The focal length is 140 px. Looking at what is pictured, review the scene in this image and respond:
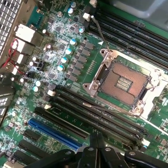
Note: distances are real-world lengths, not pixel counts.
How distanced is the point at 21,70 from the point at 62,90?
71 mm

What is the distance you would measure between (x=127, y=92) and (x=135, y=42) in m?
0.07

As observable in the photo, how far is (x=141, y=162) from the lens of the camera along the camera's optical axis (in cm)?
9.0

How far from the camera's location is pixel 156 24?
0.615 ft

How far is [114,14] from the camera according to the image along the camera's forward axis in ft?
0.64

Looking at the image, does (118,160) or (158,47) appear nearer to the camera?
(118,160)

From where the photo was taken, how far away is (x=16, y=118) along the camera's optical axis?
0.729ft

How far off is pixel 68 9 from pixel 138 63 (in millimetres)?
129

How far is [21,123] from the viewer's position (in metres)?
0.22

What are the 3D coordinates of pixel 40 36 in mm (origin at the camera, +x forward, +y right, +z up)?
(200, -64, 69)

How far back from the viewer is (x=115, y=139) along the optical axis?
0.20m

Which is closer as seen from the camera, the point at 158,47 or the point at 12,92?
the point at 158,47

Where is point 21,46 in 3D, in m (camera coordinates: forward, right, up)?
(0.185, -0.084, 0.050)

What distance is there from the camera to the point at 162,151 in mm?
200

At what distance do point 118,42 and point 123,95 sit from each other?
0.07 metres

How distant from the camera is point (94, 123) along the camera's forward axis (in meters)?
0.21

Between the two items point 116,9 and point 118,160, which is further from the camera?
point 116,9
